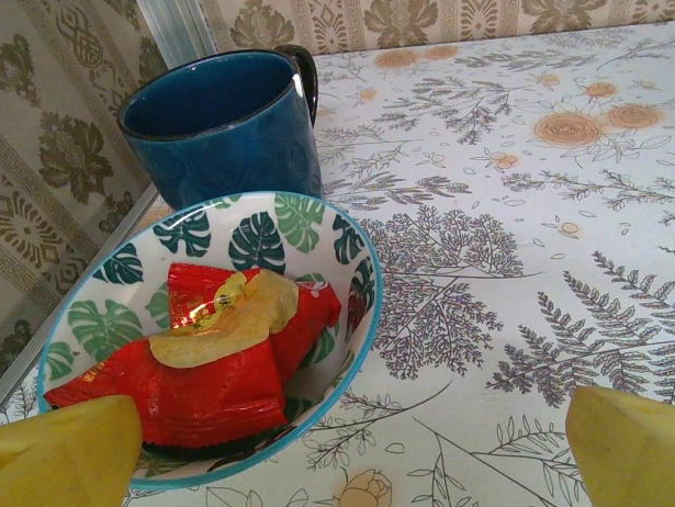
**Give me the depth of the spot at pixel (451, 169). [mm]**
I'd estimate 266 mm.

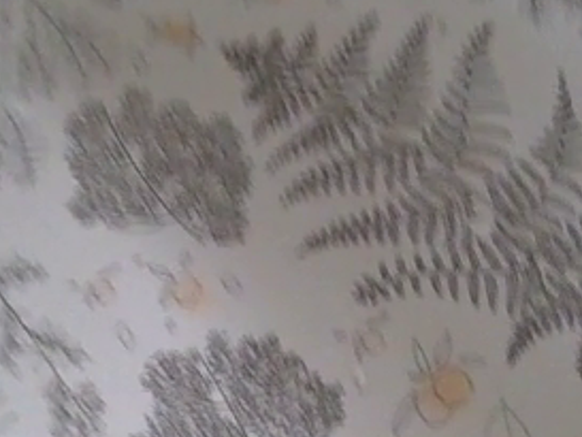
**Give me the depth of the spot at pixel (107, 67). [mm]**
I'd estimate 290 mm.

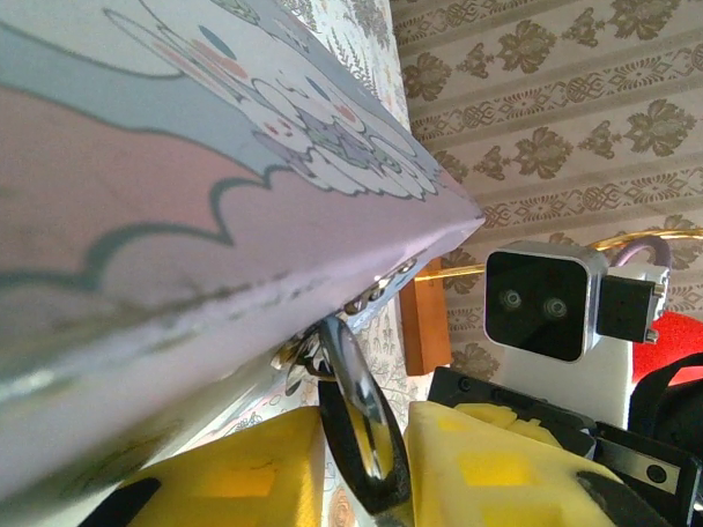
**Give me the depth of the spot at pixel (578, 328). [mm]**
I'd estimate 168 mm.

